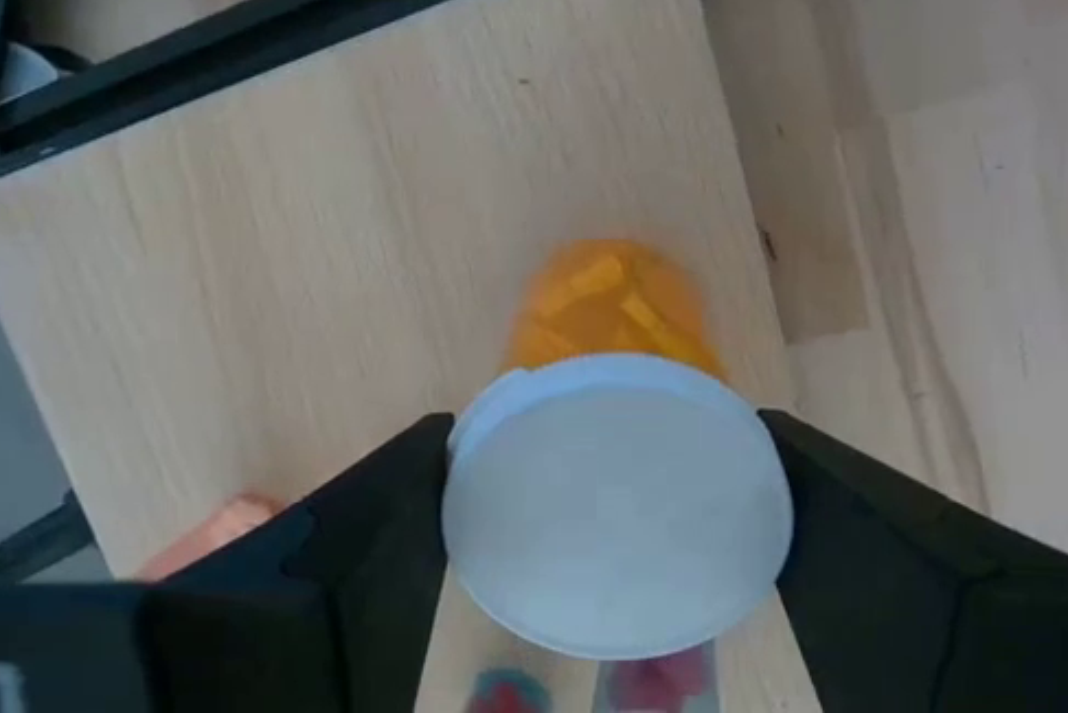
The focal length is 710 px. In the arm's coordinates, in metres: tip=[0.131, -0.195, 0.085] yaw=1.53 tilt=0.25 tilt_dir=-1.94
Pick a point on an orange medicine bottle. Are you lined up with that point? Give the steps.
Orange medicine bottle: at (619, 472)
Spot straight below the gripper: (601, 441)
Gap right in the image ≈ 0.005 m
Gap up in the image ≈ 0.008 m (measured in the arm's xy plane; from this camera angle, the point appears below the landing spot)
Image right, in the arm's axes = (cos(yaw), sin(yaw)) = (cos(1.53), sin(1.53)) = (0.041, 0.999)
Image up, in the arm's axes = (-sin(yaw), cos(yaw)) = (-0.999, 0.041)
Move = gap right · image right + gap up · image up = 0.005 · (0.041, 0.999) + 0.008 · (-0.999, 0.041) = (-0.008, 0.005) m
Goal = tip + move = (0.131, -0.195) + (-0.008, 0.005) = (0.123, -0.190) m
Length of the move = √((-0.008)² + 0.005²) = 0.009 m
Lined up (within 0.02 m)? 0.009 < 0.02, so yes
